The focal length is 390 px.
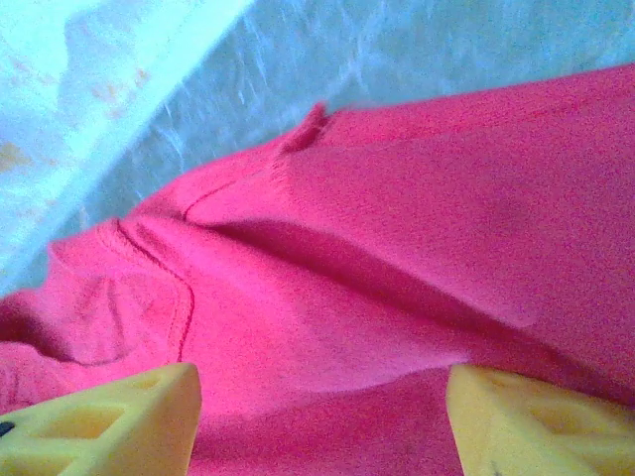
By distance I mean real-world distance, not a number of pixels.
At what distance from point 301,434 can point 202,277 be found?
0.064m

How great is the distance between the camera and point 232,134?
0.137 metres

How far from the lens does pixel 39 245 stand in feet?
0.835

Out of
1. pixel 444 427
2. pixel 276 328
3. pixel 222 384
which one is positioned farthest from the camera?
pixel 222 384

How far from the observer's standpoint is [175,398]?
8.0 centimetres

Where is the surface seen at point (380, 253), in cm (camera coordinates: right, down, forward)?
(1.4, 0.5, 9.5)

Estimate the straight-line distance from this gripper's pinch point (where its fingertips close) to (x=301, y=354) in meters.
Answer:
0.023

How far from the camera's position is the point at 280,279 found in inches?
4.43

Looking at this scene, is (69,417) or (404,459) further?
(404,459)

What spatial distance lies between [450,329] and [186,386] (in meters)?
0.062

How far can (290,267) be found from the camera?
4.47 inches

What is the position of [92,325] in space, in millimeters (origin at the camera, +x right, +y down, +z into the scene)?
(-122, 48, 205)

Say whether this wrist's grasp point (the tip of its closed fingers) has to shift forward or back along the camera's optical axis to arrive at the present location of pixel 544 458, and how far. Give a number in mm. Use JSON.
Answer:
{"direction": "back", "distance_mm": 38}

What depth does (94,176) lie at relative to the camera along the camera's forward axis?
0.653ft

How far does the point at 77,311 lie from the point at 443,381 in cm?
19.7

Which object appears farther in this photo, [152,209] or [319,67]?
[152,209]

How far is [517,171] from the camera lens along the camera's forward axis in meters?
0.079

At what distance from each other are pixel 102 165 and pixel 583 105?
20.0cm

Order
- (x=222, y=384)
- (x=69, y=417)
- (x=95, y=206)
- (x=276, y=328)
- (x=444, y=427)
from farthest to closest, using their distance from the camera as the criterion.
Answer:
(x=95, y=206) → (x=222, y=384) → (x=276, y=328) → (x=444, y=427) → (x=69, y=417)

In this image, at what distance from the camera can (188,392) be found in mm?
86

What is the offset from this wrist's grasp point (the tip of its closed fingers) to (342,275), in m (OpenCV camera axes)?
(0.005, -0.024, 0.013)

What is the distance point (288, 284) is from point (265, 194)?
27mm

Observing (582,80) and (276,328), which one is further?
(276,328)

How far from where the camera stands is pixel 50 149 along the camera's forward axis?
0.204 meters

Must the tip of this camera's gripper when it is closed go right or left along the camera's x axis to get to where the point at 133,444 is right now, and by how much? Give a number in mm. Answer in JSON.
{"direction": "left", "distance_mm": 31}

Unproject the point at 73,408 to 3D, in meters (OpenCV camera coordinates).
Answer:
(-0.045, 0.032, 0.070)

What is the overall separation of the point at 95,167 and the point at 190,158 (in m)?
0.079
